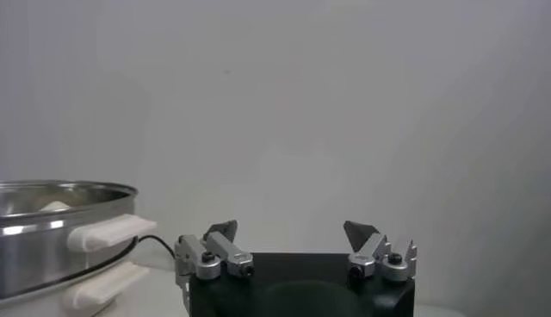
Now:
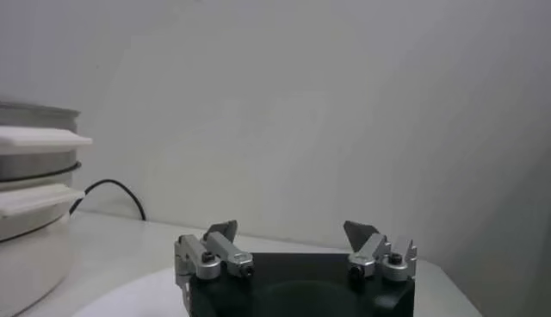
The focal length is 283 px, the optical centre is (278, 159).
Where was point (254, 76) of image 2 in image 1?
[281, 136]
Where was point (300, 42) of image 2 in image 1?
[323, 106]
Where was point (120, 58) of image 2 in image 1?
[158, 121]
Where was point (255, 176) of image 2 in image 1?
[284, 228]
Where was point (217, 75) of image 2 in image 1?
[247, 136]
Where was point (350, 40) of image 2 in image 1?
[369, 103]
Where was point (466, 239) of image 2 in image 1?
[492, 289]
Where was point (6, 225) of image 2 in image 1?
[91, 305]
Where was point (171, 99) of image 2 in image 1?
[205, 158]
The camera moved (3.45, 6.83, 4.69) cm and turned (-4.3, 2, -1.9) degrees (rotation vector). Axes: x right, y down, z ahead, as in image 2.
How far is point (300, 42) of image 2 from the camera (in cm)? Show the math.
Same point in image 1: (323, 106)
Lens distortion: small
Without the rotation = (323, 106) rotated by (4.3, -2, 1.9) degrees = (316, 85)
Disparity in y = 85 - 42 = 43 px
Pixels from centre = 85 - 159 = -74 px
Depth = (focal length × move down - pixels from centre × move ahead) / disparity = (283 × 6.83 - (-74) × 4.69) / 43 = (1932.89 - (-347.06)) / 43 = 2279.95 / 43 = 53.0 cm
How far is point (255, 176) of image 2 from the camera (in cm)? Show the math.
Same point in image 1: (284, 228)
Lens distortion: small
Without the rotation = (284, 228) rotated by (4.3, -2, 1.9) degrees = (272, 206)
Disparity in y = 206 - 176 = 30 px
Pixels from centre = 206 - 159 = 47 px
Depth = (focal length × move down - pixels from centre × move ahead) / disparity = (283 × 6.83 - 47 × 4.69) / 30 = (1932.89 - 220.43) / 30 = 1712.46 / 30 = 57.1 cm
